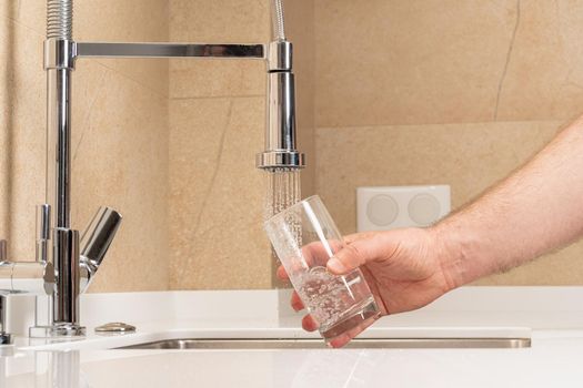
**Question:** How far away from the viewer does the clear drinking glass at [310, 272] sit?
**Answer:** The camera is 4.6 feet from the clear drinking glass at [310, 272].

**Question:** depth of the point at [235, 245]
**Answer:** 7.3 feet, roughly.

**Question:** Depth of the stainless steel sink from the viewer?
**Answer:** About 6.4 feet from the camera.

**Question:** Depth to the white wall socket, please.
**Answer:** It's about 8.3 feet away.

